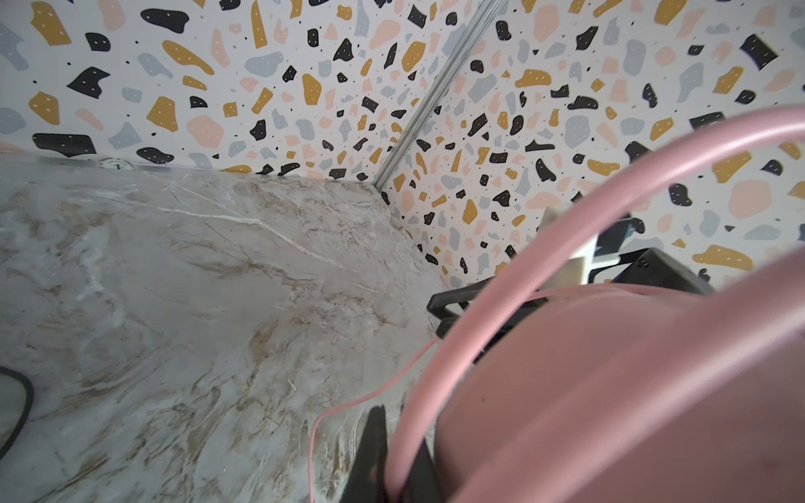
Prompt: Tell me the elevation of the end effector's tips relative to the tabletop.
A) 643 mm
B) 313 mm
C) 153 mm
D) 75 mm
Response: B) 313 mm

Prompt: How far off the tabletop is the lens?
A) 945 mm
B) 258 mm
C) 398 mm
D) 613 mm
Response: C) 398 mm

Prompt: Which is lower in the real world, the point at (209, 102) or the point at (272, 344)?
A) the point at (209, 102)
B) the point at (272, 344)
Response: B) the point at (272, 344)

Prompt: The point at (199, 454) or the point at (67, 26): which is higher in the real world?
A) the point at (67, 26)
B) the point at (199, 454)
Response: A) the point at (67, 26)

